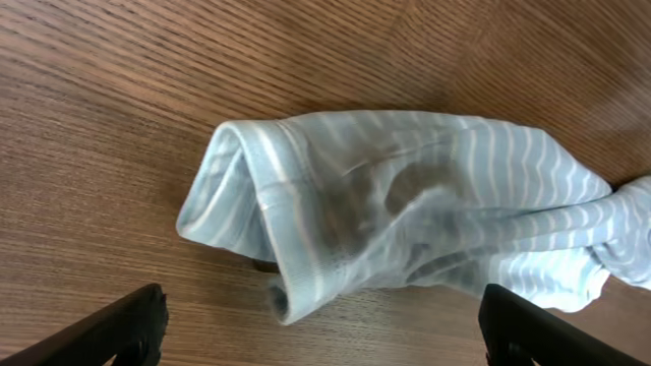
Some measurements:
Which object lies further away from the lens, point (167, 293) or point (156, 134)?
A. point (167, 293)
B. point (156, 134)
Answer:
A. point (167, 293)
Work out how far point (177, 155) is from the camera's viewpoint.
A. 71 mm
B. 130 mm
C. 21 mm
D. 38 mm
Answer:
B. 130 mm
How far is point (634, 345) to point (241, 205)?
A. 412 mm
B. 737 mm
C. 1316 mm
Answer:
A. 412 mm
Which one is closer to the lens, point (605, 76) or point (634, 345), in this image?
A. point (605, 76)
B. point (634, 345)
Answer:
A. point (605, 76)
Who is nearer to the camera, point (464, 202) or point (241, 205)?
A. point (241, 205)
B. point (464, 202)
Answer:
A. point (241, 205)
